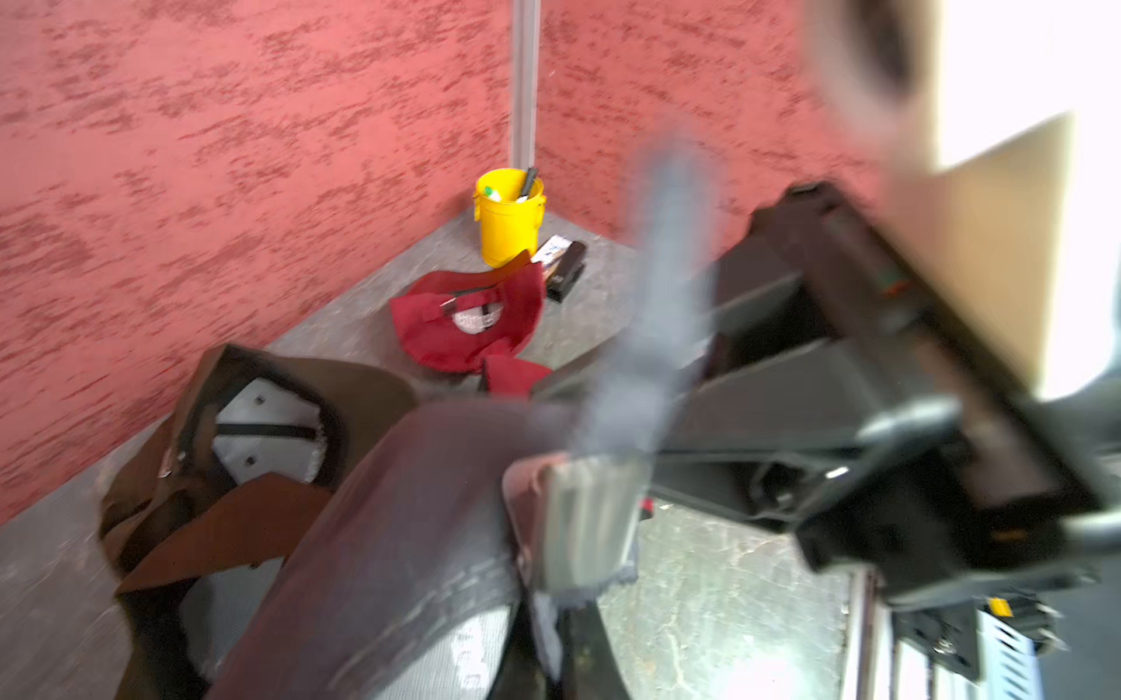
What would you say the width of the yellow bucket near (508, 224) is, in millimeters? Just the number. 105
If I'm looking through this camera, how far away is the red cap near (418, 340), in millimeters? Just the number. 486
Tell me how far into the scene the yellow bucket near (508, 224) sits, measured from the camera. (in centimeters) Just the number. 59.3
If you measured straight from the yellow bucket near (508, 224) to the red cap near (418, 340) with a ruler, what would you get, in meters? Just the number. 0.220
